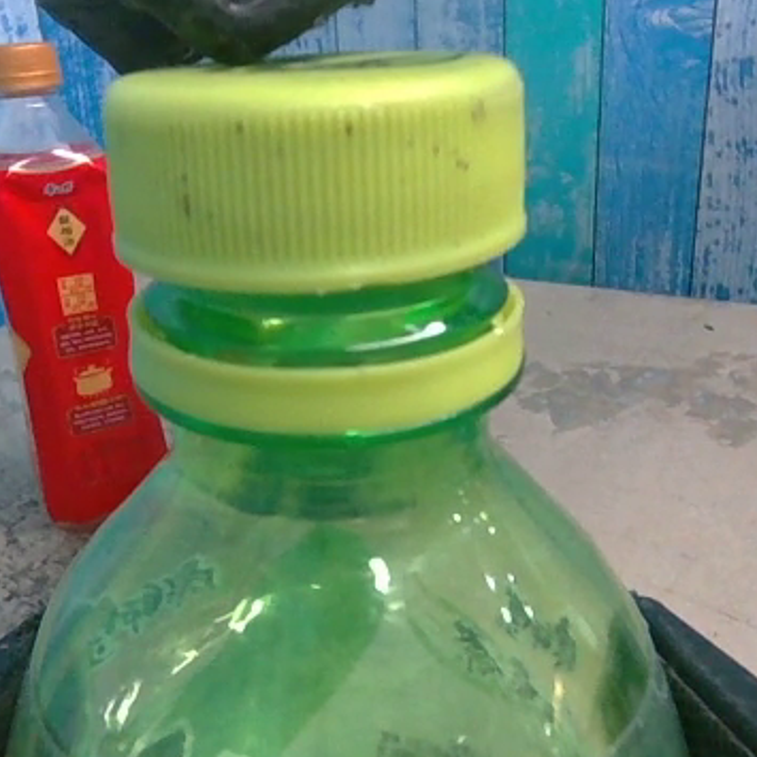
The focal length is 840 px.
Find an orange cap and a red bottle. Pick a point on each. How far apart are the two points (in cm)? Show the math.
Orange cap: pixel (20, 67), depth ≈ 33.2 cm
Red bottle: pixel (71, 359), depth ≈ 36.7 cm
Gap across the image ≈ 11.7 cm
Depth gap = 36.7 − 33.2 = 3.5 cm
Distance = √(gap across the image² + depth gap²) = √(11.7² + 3.5²) = 12.2 cm
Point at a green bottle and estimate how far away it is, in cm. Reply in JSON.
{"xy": [337, 700], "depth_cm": 6.2}
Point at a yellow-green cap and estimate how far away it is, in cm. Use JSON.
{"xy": [320, 167], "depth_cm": 5.6}
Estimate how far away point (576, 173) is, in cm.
70.5
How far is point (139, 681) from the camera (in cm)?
6.7
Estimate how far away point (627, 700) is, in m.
0.070
